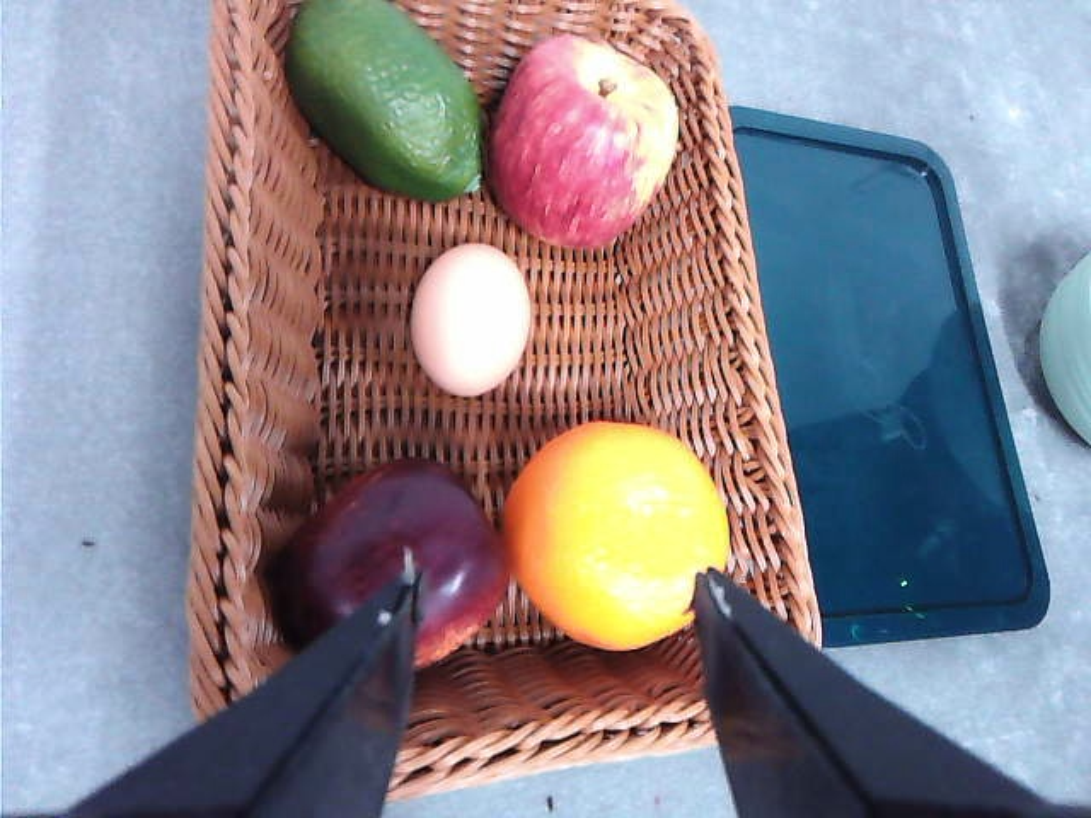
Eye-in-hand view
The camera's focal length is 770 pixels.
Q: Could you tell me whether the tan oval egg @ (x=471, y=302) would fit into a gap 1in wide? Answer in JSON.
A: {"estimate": false}
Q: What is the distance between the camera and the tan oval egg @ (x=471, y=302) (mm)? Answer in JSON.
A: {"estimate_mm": 273}
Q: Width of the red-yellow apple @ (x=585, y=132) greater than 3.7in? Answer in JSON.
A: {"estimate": false}
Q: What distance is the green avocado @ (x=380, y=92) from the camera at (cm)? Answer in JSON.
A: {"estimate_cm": 27.2}
